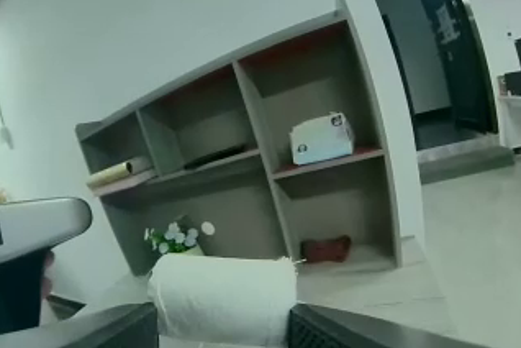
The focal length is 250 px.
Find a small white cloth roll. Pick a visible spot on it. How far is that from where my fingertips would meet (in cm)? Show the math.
Where the fingertips would meet: pixel (214, 299), depth ≈ 10.7 cm
Small white cloth roll: pixel (226, 297), depth ≈ 7.7 cm
Ahead = object depth - fingertip depth = 7.7 - 10.7 = -3.0 cm
Right of the fingertips ≈ 0.6 cm
Down from the fingertips ≈ -1.5 cm
Distance = sqrt(ahead^2 + right^2 + down^2) = sqrt((-3.0)^2 + 0.6^2 + (-1.5)^2) = 3.4 cm
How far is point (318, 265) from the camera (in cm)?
60.7
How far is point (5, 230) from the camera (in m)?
0.103
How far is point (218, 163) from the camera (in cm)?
58.8
